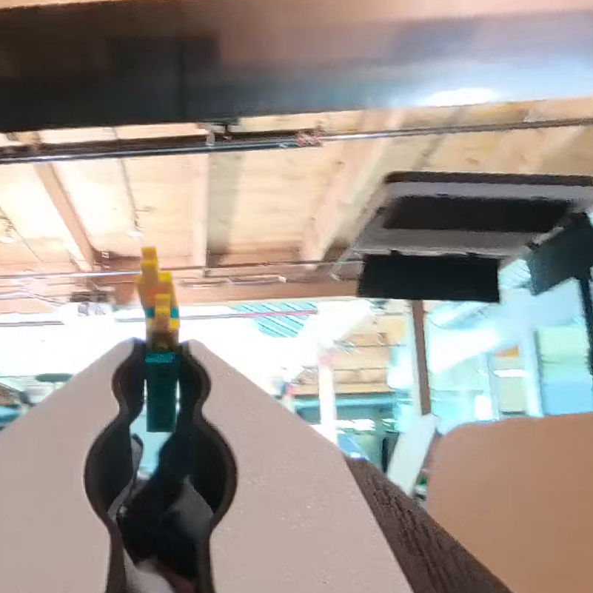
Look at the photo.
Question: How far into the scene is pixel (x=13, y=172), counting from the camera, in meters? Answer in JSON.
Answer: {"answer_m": 4.740}

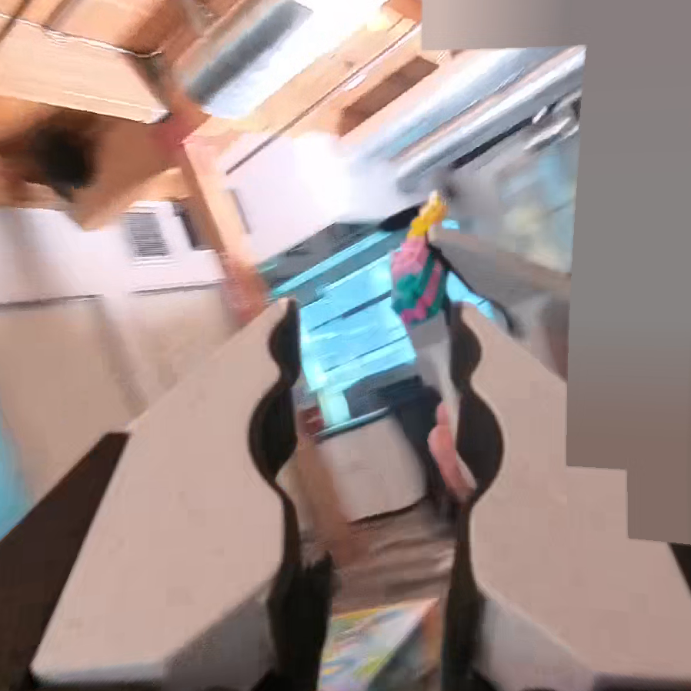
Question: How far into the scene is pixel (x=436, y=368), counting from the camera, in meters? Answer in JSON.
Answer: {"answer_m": 0.200}

